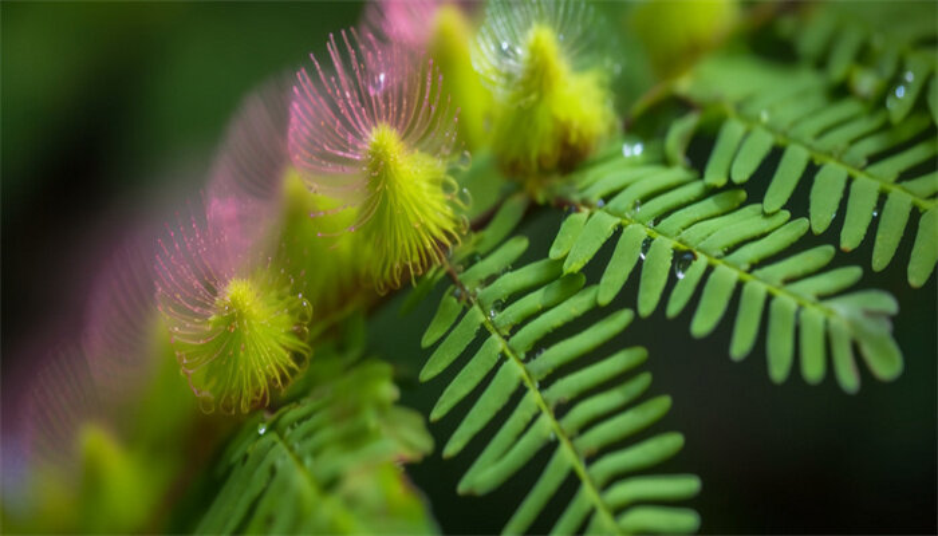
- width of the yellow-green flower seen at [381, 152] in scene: 0.019 m
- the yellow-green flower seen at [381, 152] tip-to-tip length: 0.030 m
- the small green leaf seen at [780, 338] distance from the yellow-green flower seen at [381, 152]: 0.049 m
